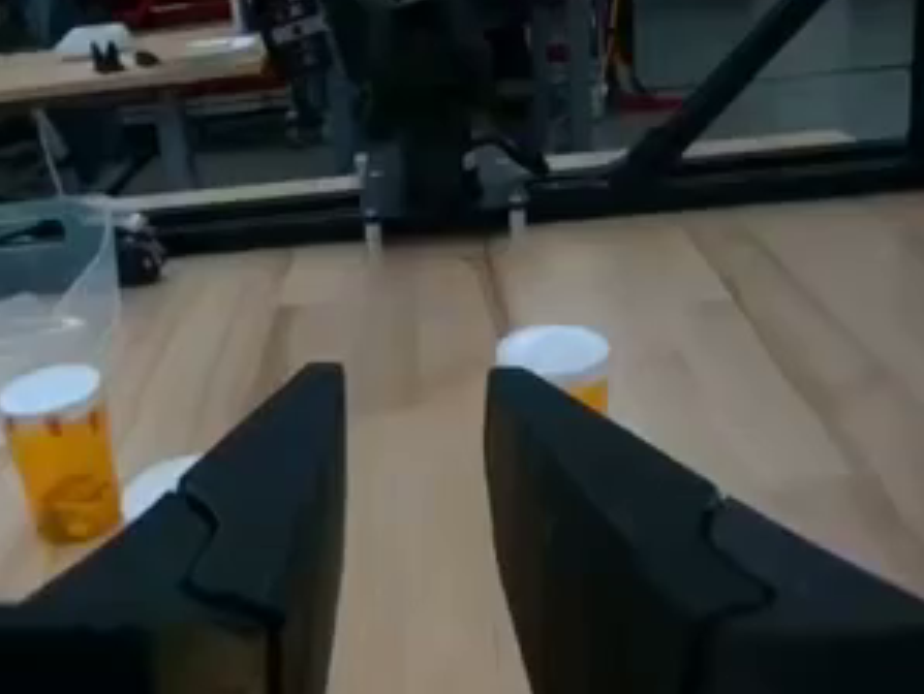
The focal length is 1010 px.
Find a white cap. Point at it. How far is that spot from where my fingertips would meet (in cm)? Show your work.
Where the fingertips would meet: at (436, 423), depth: about 11.0 cm
White cap: at (57, 391), depth: about 42.3 cm
Forward = object depth - fingertip depth = 42.3 - 11.0 = 31.3 cm
Right of the fingertips: about -13.0 cm
Down from the fingertips: about 4.2 cm
Total distance = sqrt(forward^2 + right^2 + down^2) = sqrt(31.3^2 + (-13.0)^2 + 4.2^2) = 34.2 cm
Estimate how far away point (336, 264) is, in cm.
73.8
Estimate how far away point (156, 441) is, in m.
0.516
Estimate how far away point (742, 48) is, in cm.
72.7
